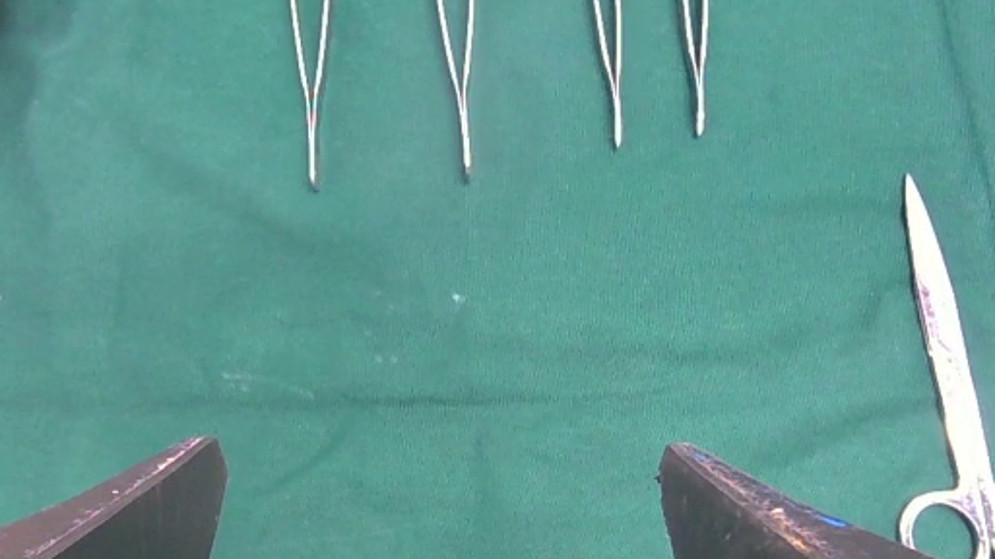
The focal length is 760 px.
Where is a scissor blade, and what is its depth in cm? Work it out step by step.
Position in the image: (933, 290)
Endpoints: (909, 175), (974, 477)
Size in the image = √((974 - 909)² + (477 - 175)²) = 309 px
Real size ≈ 10.3 cm
Depth = focal length · real size / size in the image = 760 · 10.3 / 309 = 25.3 cm
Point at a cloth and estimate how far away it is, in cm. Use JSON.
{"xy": [443, 373], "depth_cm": 24.6}
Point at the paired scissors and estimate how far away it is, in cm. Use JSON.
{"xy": [980, 499], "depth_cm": 23.4}
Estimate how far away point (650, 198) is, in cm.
25.9
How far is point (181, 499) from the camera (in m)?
0.129
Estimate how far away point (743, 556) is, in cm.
10.9
